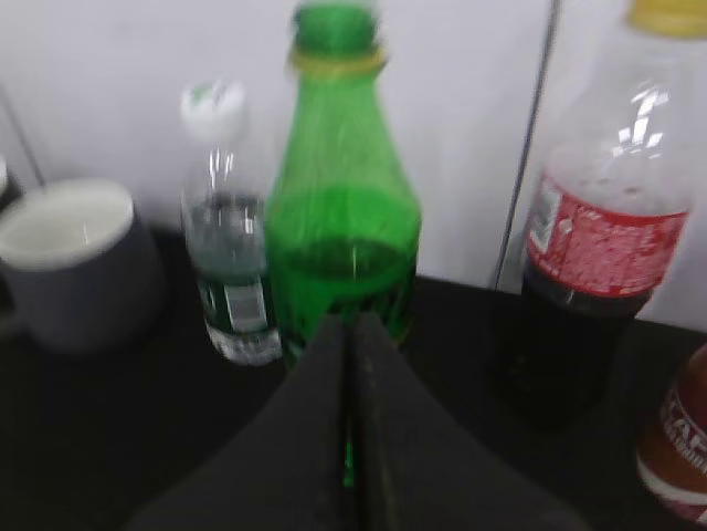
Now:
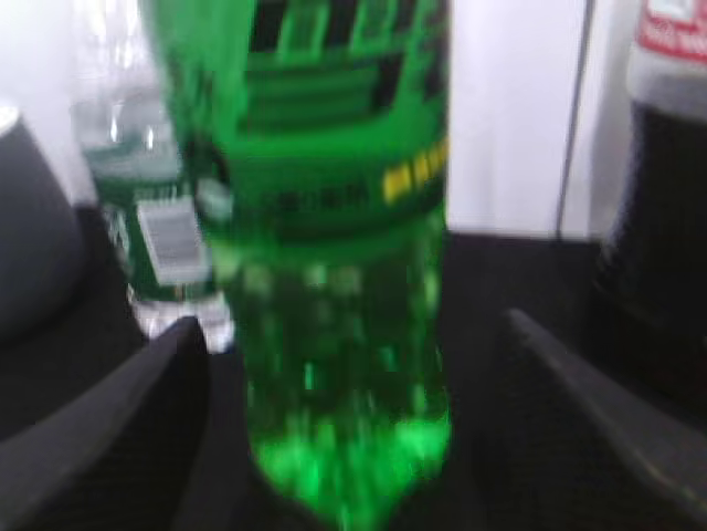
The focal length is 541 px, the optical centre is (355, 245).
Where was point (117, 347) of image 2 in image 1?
[201, 360]
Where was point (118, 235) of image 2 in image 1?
[208, 297]
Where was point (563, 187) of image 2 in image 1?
[499, 263]
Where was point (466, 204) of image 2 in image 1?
[433, 264]
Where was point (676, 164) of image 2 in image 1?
[533, 316]
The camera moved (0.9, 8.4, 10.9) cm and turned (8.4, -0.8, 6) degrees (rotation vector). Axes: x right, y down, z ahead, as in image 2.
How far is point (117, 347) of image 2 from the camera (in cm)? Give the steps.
Same point in image 1: (201, 360)
Lens distortion: small
Without the rotation = (201, 360) rotated by (-8.4, 0.8, -6) degrees = (220, 462)
Shift in y = 462 − 347 = 115 px
Pixels from centre = 462 − 245 = 217 px
Depth = (focal length × move down − pixels from centre × move ahead) / shift = (541 × 8.4 − 217 × 10.9) / 115 = (4544.4 − 2365.3) / 115 = 2179.1 / 115 = 18.9 cm
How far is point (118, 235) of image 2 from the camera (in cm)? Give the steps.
Same point in image 1: (208, 297)
Lens distortion: small
Without the rotation = (208, 297) rotated by (-8.4, 0.8, -6) degrees = (223, 394)
Shift in y = 394 − 235 = 159 px
Pixels from centre = 394 − 245 = 149 px
Depth = (focal length × move down − pixels from centre × move ahead) / shift = (541 × 8.4 − 149 × 10.9) / 159 = (4544.4 − 1624.1) / 159 = 2920.3 / 159 = 18.4 cm
